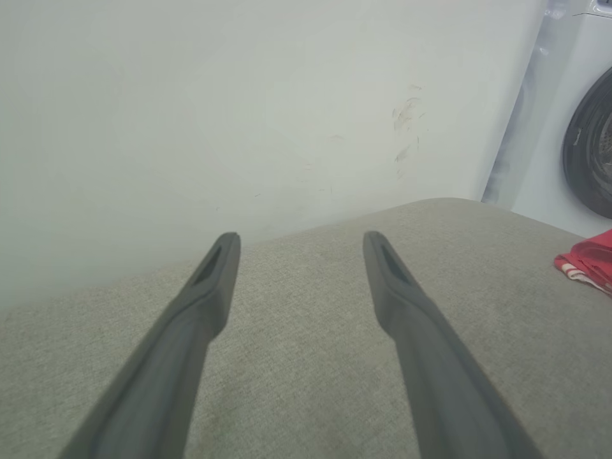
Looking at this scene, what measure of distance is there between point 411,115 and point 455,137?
0.681 ft

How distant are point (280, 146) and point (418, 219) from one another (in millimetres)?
252

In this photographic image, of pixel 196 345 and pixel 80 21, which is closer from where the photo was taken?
pixel 196 345

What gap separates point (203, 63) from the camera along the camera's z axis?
398 millimetres

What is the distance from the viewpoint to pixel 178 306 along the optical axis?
0.076 meters

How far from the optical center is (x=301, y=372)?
18.5 centimetres

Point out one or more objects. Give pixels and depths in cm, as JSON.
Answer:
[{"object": "pale wall", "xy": [162, 127], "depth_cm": 39.9}]

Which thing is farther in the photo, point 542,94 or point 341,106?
point 542,94

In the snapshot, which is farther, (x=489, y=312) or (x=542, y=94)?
(x=542, y=94)

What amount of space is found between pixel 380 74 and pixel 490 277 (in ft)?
1.476

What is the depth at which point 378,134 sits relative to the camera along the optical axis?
643mm

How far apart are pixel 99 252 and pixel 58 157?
13.1 centimetres

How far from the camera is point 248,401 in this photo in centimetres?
16.7

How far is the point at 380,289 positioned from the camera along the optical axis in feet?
0.271

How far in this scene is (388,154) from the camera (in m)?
0.684

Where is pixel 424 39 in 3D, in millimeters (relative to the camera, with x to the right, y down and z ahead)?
(241, -389, 611)

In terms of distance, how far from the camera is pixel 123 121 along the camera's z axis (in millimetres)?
372

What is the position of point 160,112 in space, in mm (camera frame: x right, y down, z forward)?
(-184, -149, 392)
